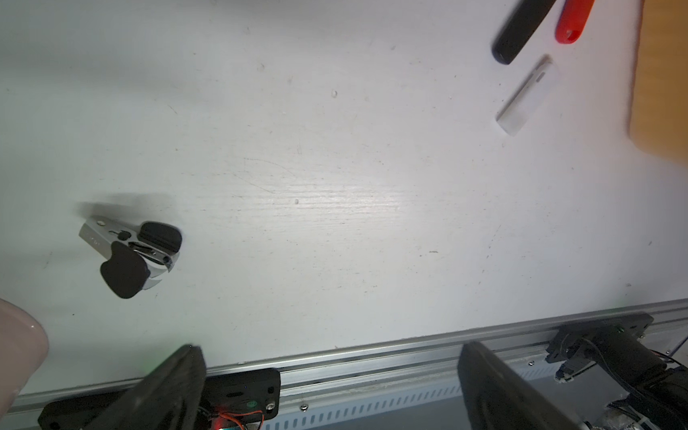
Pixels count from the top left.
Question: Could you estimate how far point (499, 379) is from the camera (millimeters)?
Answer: Maybe 78 millimeters.

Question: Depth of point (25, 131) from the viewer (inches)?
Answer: The depth is 5.4 inches.

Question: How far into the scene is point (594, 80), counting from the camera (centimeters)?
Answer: It's roughly 22.5 centimeters from the lens.

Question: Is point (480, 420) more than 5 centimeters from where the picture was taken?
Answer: yes

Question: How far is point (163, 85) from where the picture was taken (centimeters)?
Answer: Estimated at 14.6 centimeters.

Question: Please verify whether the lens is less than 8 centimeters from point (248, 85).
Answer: no

